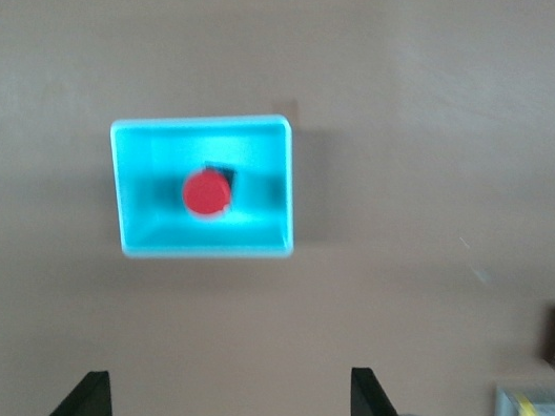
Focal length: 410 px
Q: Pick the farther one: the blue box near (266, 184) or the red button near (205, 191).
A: Looks like the blue box.
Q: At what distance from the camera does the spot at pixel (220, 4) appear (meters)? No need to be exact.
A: Depth: 0.37 meters.
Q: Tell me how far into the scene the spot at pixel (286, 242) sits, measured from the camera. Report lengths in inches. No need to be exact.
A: 13 inches from the camera.
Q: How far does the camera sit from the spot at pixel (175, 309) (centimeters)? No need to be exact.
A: Its depth is about 42 centimeters.
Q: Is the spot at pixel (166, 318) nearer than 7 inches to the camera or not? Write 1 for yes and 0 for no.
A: 0
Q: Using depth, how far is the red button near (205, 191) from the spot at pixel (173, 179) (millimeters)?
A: They're about 93 millimeters apart.
